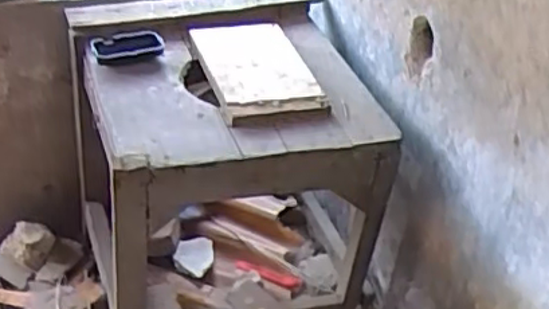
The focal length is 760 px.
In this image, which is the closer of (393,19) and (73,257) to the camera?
(393,19)

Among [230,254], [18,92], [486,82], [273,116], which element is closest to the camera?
[486,82]

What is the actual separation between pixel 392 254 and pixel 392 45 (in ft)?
1.196

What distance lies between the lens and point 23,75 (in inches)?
51.85

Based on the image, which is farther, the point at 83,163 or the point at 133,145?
the point at 83,163

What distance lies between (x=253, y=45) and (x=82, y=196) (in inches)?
17.41

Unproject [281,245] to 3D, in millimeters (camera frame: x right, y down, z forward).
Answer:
(13, 180, 1509)

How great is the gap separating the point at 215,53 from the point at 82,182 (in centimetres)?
38.5

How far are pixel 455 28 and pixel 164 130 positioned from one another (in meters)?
0.423

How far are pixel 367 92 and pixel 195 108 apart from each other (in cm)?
27.8

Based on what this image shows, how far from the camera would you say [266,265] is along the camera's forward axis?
4.761ft

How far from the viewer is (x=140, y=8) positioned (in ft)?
4.164

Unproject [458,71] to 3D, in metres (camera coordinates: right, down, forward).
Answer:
(0.255, -0.114, 1.055)

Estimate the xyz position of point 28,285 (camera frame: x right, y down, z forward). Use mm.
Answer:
(-446, 238, 1373)

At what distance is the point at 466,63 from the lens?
1.036 m

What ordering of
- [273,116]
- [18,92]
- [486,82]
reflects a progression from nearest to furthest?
[486,82], [273,116], [18,92]

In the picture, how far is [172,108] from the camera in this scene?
1.129 metres

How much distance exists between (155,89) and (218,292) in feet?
1.411

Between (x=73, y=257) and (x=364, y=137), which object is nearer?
(x=364, y=137)

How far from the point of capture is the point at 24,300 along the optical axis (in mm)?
1320

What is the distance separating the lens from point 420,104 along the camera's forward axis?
113.4cm

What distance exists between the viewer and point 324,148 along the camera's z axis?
1073 millimetres

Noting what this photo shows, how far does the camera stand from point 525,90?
925 mm
